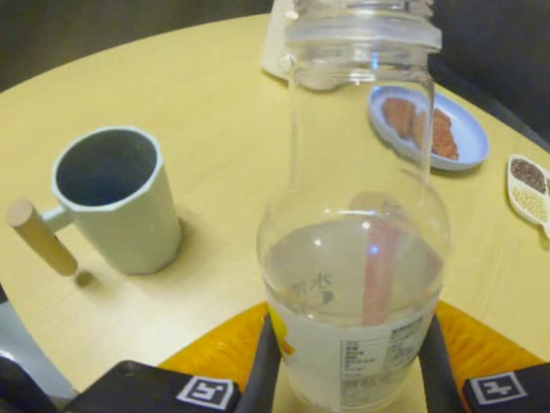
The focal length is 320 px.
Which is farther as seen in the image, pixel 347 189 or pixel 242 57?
pixel 242 57

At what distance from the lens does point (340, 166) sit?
0.266ft

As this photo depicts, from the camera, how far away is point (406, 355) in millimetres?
99

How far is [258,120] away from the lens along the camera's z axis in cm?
41.1

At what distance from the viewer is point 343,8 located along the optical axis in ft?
0.21

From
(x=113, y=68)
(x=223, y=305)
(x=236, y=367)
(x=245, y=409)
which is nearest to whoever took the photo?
(x=245, y=409)

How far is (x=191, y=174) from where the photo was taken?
1.114 feet

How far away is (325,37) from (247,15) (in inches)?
37.78

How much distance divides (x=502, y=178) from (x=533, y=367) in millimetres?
416

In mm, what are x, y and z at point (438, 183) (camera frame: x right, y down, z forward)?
(201, -30, 361)

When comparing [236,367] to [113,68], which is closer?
[236,367]

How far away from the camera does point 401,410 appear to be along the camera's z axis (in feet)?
0.60

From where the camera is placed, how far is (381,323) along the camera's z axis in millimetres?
84

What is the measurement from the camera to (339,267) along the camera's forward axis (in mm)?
82

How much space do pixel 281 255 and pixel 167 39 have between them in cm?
68.2

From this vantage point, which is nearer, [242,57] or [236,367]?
[236,367]

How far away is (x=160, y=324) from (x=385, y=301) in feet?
0.70

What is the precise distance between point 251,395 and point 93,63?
0.70m

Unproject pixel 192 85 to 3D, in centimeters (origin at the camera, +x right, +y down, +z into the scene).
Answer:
(-13.9, -20.9, 46.1)

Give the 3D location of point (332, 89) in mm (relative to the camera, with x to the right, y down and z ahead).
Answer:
(13, -33, 74)

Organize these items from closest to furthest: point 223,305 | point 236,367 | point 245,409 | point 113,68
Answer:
point 245,409 < point 236,367 < point 223,305 < point 113,68

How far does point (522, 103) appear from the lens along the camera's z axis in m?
0.55
